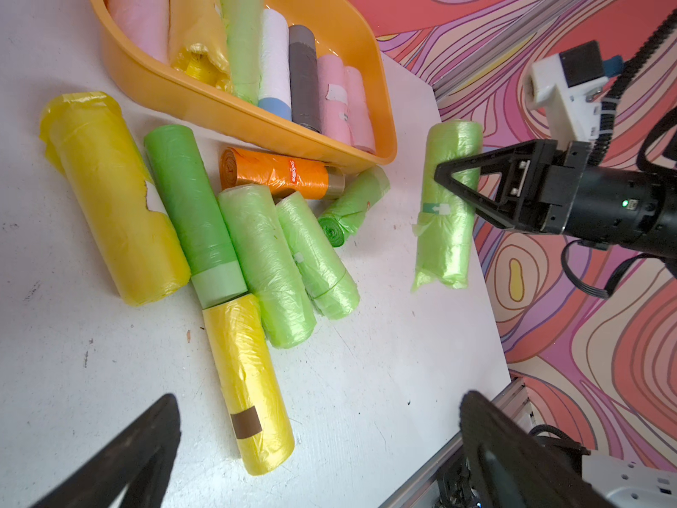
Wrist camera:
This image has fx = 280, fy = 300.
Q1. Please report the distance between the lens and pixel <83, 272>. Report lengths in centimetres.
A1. 19.4cm

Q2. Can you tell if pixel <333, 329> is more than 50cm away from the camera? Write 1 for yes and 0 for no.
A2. 0

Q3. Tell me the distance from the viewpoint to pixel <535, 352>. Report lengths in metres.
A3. 0.678m

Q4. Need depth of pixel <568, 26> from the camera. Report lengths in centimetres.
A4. 62.5cm

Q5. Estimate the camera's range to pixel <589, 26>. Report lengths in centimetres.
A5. 60.3cm

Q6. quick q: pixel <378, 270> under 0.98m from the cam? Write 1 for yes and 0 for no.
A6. 1

